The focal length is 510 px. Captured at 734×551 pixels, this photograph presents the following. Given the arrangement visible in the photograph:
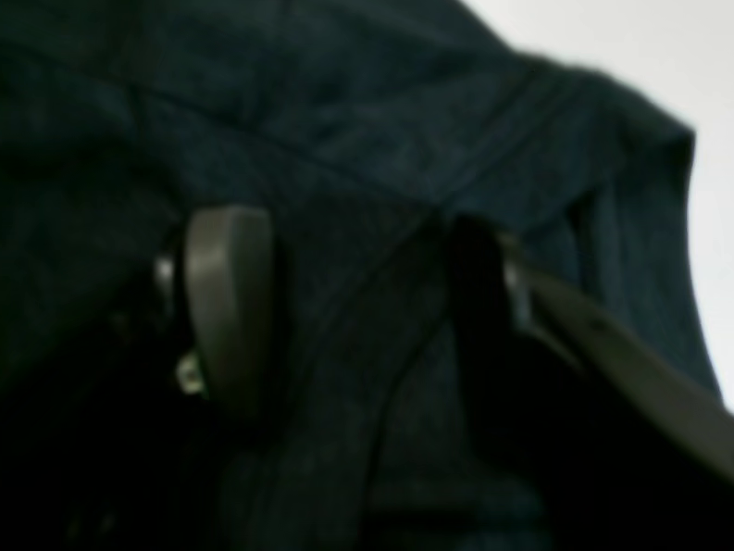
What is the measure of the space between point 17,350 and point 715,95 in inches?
7.07

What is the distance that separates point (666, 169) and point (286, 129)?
8.8cm

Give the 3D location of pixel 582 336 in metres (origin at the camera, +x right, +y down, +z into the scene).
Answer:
(0.031, 0.009, 0.073)

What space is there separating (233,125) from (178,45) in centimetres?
2.3

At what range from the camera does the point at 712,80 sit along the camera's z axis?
13.4 cm

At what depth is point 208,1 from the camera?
0.384ft

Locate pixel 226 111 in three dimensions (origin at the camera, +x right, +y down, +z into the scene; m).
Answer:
(-0.032, -0.037, 0.115)

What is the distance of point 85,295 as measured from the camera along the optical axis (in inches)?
4.30

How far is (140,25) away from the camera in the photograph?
11.7cm

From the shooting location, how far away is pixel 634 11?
0.13 meters

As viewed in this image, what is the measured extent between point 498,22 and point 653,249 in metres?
0.07

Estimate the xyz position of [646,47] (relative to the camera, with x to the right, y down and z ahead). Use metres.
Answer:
(0.072, -0.059, 0.134)

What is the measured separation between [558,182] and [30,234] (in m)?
0.12

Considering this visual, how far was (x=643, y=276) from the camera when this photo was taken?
0.12 meters

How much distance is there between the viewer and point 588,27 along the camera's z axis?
13.3 cm

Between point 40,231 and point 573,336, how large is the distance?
11.0 centimetres

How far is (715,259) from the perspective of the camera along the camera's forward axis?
13.1 centimetres

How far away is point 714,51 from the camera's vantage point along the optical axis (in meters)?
0.13
